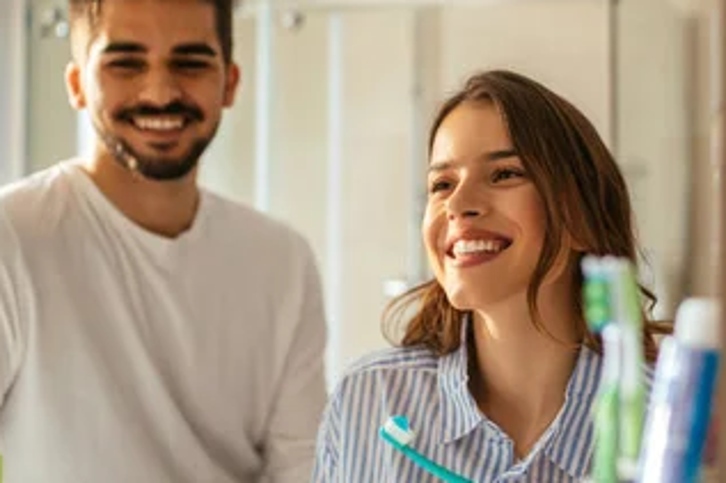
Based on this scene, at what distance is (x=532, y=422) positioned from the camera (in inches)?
31.2

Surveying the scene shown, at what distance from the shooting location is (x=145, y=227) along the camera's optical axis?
2.98 feet

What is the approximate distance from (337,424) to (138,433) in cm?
16

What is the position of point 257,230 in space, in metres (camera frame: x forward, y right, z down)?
(0.88, -0.08, -0.01)

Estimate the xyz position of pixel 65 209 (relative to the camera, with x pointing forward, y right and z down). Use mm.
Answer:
(905, -220, -24)

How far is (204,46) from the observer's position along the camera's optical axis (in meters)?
0.90

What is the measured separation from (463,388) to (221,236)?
219mm

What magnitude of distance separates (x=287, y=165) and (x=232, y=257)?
0.09 m

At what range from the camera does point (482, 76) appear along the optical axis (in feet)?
2.63

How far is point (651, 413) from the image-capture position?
66 cm

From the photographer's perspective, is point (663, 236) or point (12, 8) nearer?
point (663, 236)

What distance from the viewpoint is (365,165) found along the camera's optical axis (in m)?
0.85

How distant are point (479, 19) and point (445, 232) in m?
0.15

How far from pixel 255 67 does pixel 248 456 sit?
0.29 meters

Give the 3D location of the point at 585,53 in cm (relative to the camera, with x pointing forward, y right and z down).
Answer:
(78, 15, -12)

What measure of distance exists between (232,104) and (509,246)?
24 cm

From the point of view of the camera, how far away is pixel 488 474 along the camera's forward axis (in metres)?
0.79

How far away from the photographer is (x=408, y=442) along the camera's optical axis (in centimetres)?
82

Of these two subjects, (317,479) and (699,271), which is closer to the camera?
(699,271)

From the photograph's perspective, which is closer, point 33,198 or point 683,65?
point 683,65

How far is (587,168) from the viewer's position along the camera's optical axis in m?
0.77
